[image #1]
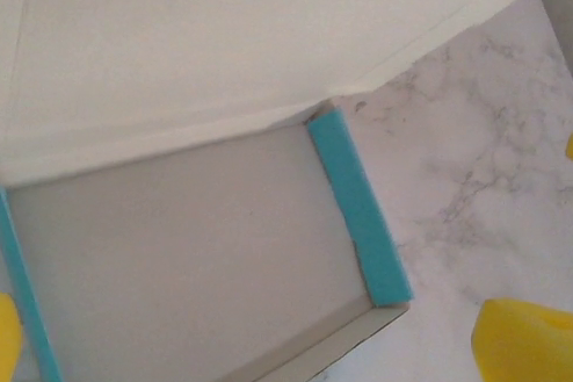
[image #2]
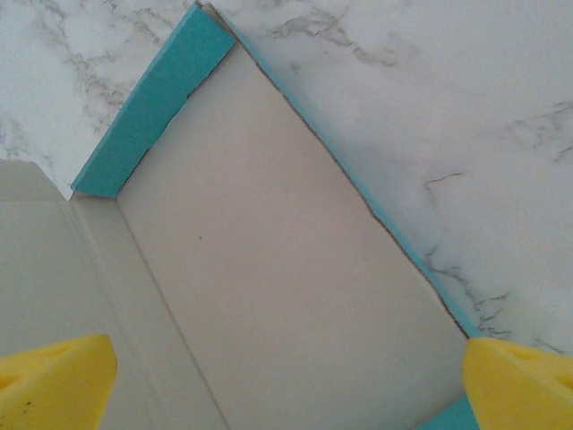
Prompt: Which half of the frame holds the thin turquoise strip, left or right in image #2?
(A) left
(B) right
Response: A

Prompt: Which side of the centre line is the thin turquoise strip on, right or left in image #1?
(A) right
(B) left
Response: A

